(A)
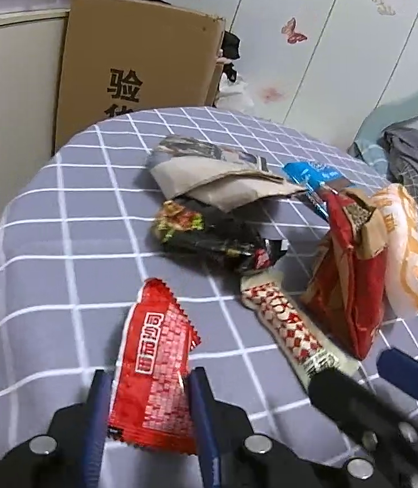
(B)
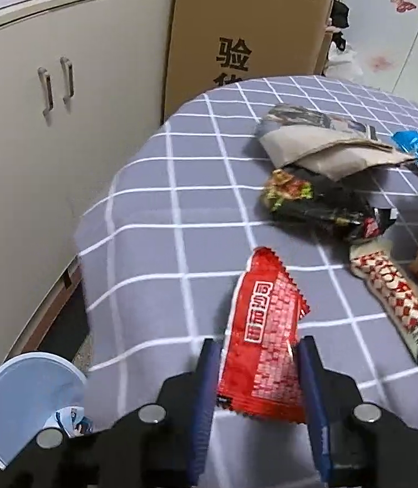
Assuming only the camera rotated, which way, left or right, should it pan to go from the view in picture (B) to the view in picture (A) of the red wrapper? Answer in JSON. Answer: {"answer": "right"}
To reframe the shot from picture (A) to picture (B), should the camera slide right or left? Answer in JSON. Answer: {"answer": "left"}
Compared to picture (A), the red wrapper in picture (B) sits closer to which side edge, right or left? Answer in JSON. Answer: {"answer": "right"}
